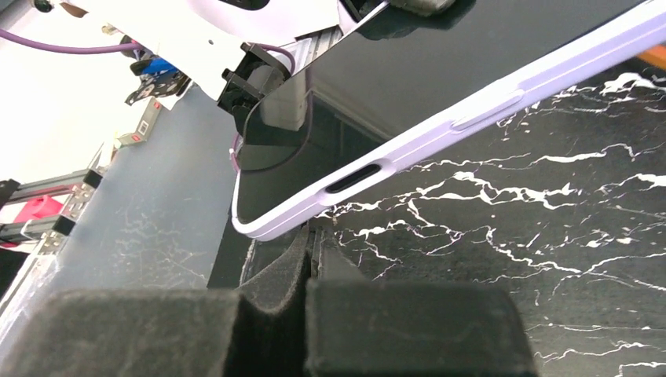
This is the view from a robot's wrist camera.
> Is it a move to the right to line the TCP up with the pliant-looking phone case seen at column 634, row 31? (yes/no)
yes
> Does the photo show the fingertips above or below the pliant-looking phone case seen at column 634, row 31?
below
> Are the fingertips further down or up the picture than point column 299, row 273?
up
